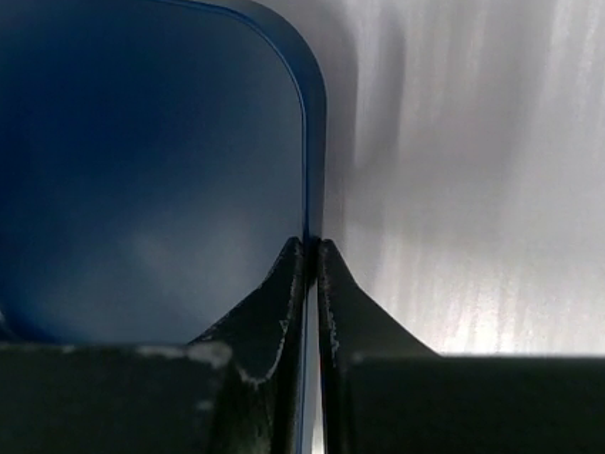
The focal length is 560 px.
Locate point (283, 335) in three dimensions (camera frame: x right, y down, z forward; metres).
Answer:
(-0.003, 0.016, 0.086)

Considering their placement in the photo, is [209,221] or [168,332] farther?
[168,332]

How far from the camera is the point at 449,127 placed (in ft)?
0.436

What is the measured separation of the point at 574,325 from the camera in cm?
14.6

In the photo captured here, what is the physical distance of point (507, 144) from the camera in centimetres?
12.9

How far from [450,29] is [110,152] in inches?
4.69

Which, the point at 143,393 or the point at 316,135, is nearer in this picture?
the point at 143,393

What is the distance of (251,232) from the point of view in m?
0.175

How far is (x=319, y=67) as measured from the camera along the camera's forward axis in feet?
0.458

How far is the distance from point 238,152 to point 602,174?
0.310ft

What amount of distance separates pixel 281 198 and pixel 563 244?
7.6 centimetres

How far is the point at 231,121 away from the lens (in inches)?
6.13

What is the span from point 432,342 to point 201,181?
86 millimetres

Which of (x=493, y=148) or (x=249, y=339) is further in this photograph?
(x=493, y=148)

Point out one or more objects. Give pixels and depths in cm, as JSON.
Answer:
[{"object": "lid", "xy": [106, 158], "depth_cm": 18.9}]

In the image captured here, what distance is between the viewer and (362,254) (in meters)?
0.165

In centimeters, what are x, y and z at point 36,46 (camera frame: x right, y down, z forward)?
(-8.5, -5.8, 17.6)

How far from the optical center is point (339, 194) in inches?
6.20
